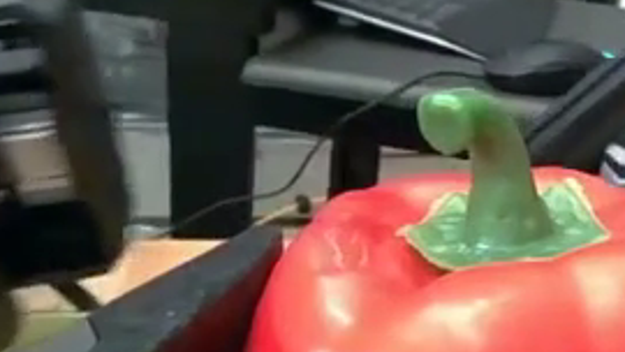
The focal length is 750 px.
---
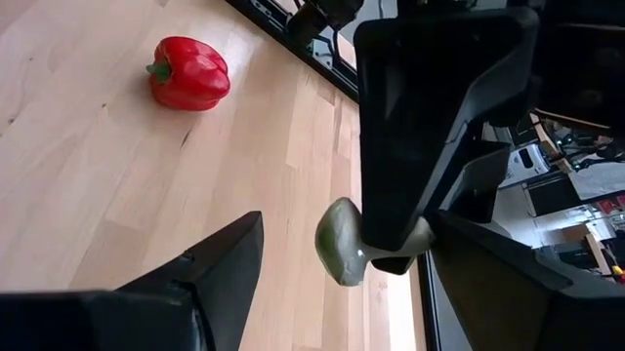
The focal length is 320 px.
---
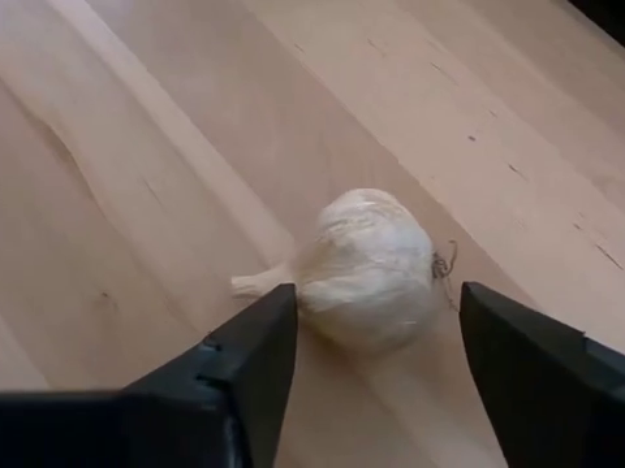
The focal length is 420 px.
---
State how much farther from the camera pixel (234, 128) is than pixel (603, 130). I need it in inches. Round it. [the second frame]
approximately 12 inches
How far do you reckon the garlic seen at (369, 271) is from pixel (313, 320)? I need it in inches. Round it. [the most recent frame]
approximately 1 inch
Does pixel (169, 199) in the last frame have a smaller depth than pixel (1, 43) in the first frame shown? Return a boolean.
false
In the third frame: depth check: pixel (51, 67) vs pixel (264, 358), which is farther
pixel (51, 67)
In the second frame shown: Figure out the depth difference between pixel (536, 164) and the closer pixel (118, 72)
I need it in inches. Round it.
approximately 70 inches
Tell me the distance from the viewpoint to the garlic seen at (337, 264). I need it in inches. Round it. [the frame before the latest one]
approximately 4 inches
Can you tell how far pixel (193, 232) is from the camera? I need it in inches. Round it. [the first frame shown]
approximately 23 inches
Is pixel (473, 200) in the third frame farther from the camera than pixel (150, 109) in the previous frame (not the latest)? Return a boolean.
false
